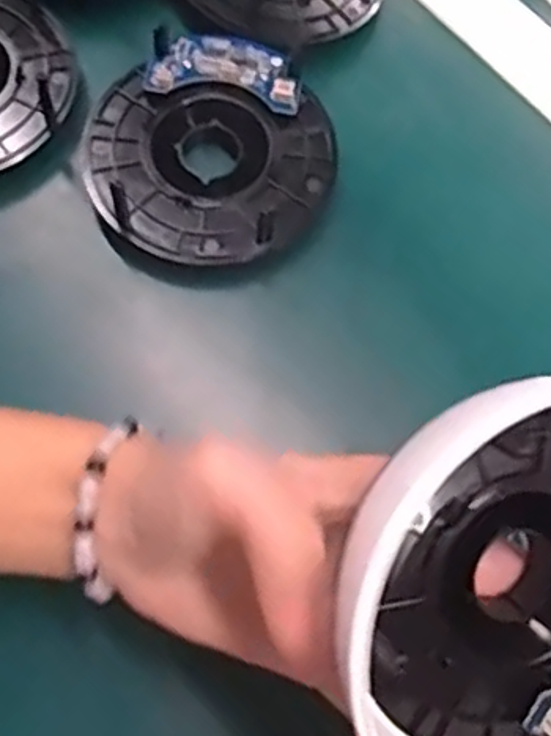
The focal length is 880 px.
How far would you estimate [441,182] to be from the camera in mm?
381

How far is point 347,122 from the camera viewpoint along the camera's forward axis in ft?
1.248

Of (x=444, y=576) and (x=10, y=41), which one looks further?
(x=10, y=41)

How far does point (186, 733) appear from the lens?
304 millimetres

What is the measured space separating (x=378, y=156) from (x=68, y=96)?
0.137 metres

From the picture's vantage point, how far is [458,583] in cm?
24.5

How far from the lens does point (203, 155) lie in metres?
0.374

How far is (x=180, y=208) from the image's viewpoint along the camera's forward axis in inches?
13.66

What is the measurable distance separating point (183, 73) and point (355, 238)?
101 millimetres

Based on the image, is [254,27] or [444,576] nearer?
[444,576]

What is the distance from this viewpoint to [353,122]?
0.381m

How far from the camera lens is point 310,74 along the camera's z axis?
38.0 cm

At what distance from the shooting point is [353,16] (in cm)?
39.2

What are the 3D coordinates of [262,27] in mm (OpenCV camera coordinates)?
(-6, -151, 372)

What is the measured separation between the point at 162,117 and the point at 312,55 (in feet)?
0.254

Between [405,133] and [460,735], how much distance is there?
0.243 metres

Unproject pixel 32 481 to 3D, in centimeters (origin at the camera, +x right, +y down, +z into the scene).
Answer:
(-7.2, 3.2, 26.7)

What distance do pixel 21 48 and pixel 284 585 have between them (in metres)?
0.267

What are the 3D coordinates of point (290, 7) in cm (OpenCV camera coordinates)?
(0.7, -16.3, 38.0)

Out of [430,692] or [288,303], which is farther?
[288,303]

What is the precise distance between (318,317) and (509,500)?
0.472 feet
